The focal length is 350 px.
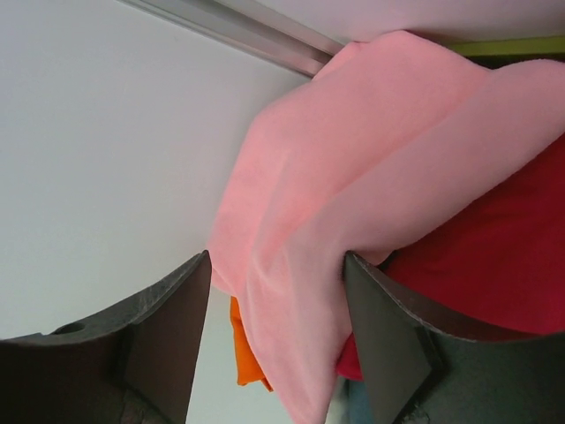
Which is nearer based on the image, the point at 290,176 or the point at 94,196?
the point at 290,176

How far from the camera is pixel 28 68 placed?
8.66 inches

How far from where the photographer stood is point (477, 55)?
191 millimetres

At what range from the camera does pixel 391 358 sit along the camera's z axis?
8.7 cm

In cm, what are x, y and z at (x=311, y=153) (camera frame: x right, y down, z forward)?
(1.9, -3.6, 21.2)

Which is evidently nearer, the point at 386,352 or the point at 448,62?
the point at 386,352

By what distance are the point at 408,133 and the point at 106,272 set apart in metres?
0.258

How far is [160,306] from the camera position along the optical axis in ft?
0.291

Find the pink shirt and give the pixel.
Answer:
[353, 177]

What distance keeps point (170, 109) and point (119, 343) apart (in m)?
0.230

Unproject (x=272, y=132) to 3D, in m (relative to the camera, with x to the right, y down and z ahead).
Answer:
(-0.006, -0.057, 0.242)

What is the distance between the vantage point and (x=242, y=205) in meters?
0.275

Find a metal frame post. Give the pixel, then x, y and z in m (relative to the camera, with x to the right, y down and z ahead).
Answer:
[238,31], at (-0.031, -0.132, 0.250)

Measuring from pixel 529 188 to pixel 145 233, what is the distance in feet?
0.878

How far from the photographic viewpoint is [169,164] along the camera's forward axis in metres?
0.279

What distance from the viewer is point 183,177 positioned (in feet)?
0.944

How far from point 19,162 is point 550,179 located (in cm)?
31.4

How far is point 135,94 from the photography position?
25.0cm

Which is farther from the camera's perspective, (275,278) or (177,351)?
(275,278)
